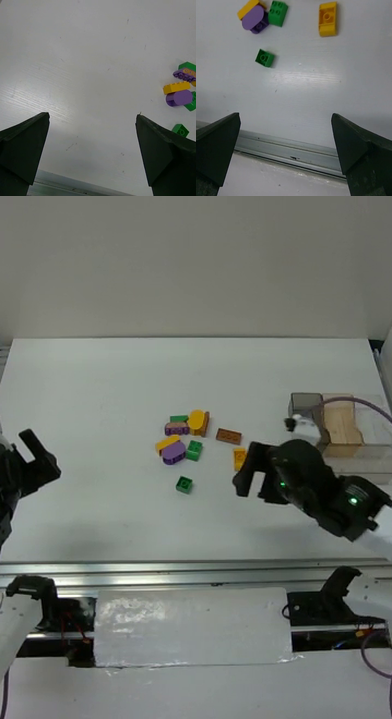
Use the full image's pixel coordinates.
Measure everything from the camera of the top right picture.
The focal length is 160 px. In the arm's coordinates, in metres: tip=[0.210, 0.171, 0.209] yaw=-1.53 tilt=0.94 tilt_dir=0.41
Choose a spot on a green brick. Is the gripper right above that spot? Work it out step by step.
Green brick: at (278, 13)
Where the gripper would land: (331, 105)
Gap right in the picture ≈ -0.106 m
Gap up in the picture ≈ 0.193 m
Picture right, in the arm's axes = (cos(yaw), sin(yaw)) = (cos(-1.53), sin(-1.53)) = (0.041, -0.999)
Picture up, in the arm's axes = (-sin(yaw), cos(yaw)) = (0.999, 0.041)
Move = gap right * picture right + gap up * picture up = -0.106 * (0.041, -0.999) + 0.193 * (0.999, 0.041) = (0.188, 0.114) m
New position = tip + move = (0.210, 0.171) + (0.188, 0.114) = (0.398, 0.285) m
Distance to move = sqrt(0.188^2 + 0.114^2) = 0.220 m
Lined up (within 0.02 m)? 0.220 >= 0.02, so no
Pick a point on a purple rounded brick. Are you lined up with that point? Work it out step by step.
Purple rounded brick: at (255, 20)
Where the gripper would land: (331, 105)
Gap right in the picture ≈ -0.159 m
Gap up in the picture ≈ 0.185 m
Picture right, in the arm's axes = (cos(yaw), sin(yaw)) = (cos(-1.53), sin(-1.53)) = (0.041, -0.999)
Picture up, in the arm's axes = (-sin(yaw), cos(yaw)) = (0.999, 0.041)
Move = gap right * picture right + gap up * picture up = -0.159 * (0.041, -0.999) + 0.185 * (0.999, 0.041) = (0.178, 0.166) m
New position = tip + move = (0.210, 0.171) + (0.178, 0.166) = (0.388, 0.337) m
Distance to move = sqrt(0.178^2 + 0.166^2) = 0.243 m
Lined up (within 0.02 m)? 0.243 >= 0.02, so no
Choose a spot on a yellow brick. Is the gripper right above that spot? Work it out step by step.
Yellow brick: at (327, 18)
Where the gripper would land: (331, 105)
Gap right in the picture ≈ -0.004 m
Gap up in the picture ≈ 0.168 m
Picture right, in the arm's axes = (cos(yaw), sin(yaw)) = (cos(-1.53), sin(-1.53)) = (0.041, -0.999)
Picture up, in the arm's axes = (-sin(yaw), cos(yaw)) = (0.999, 0.041)
Move = gap right * picture right + gap up * picture up = -0.004 * (0.041, -0.999) + 0.168 * (0.999, 0.041) = (0.168, 0.011) m
New position = tip + move = (0.210, 0.171) + (0.168, 0.011) = (0.378, 0.182) m
Distance to move = sqrt(0.168^2 + 0.011^2) = 0.168 m
Lined up (within 0.02 m)? 0.168 >= 0.02, so no
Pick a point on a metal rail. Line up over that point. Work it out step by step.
Metal rail: at (292, 147)
Where the gripper would land: (331, 105)
Gap right in the picture ≈ -0.089 m
Gap up in the picture ≈ -0.099 m
Picture right, in the arm's axes = (cos(yaw), sin(yaw)) = (cos(-1.53), sin(-1.53)) = (0.041, -0.999)
Picture up, in the arm's axes = (-sin(yaw), cos(yaw)) = (0.999, 0.041)
Move = gap right * picture right + gap up * picture up = -0.089 * (0.041, -0.999) + (-0.099) * (0.999, 0.041) = (-0.103, 0.085) m
New position = tip + move = (0.210, 0.171) + (-0.103, 0.085) = (0.107, 0.256) m
Distance to move = sqrt((-0.103)^2 + 0.085^2) = 0.134 m
Already lined up (within 0.02 m)? 0.134 >= 0.02, so no
